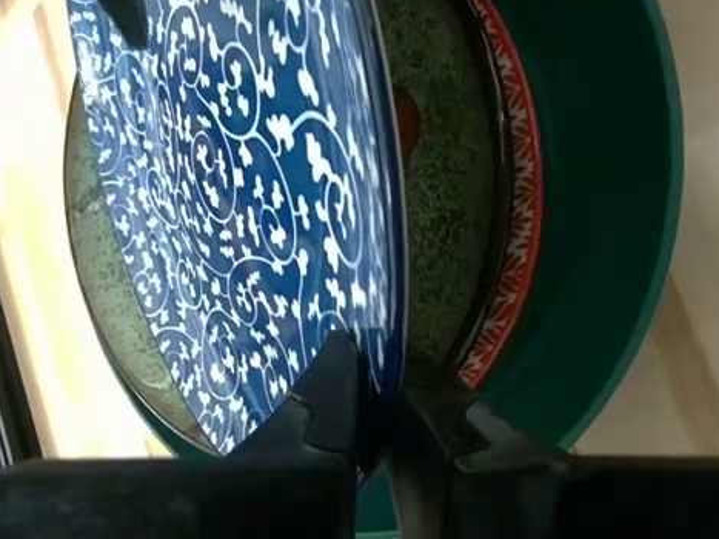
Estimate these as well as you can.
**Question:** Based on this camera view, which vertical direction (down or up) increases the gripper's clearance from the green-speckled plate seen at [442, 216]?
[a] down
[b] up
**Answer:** [a] down

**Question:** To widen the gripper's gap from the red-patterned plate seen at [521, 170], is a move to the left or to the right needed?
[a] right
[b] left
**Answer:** [b] left

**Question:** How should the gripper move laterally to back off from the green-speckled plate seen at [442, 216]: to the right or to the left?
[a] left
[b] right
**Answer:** [a] left

